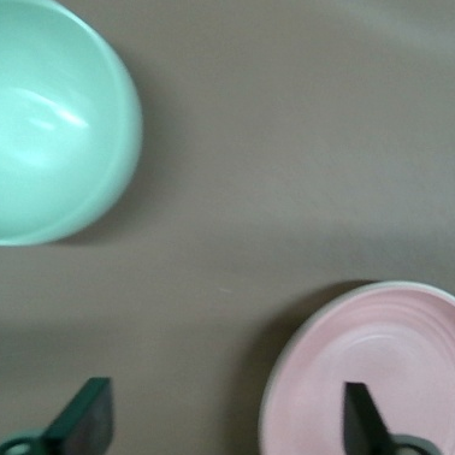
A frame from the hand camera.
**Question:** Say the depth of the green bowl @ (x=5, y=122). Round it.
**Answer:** 11 inches.

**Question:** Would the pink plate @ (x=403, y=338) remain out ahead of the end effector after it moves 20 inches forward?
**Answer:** No.

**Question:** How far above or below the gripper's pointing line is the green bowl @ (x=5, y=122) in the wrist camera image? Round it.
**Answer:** Up: 5 inches.

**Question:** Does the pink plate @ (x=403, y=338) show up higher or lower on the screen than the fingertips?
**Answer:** In the image, the pink plate @ (x=403, y=338) appears higher than the fingertips.

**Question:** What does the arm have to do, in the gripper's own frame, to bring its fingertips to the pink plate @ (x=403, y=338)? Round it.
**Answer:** Right: 5 inches, down: 1 inch, forward: 7 inches.

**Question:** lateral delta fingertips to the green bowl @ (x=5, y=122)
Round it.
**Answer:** Left: 6 inches.

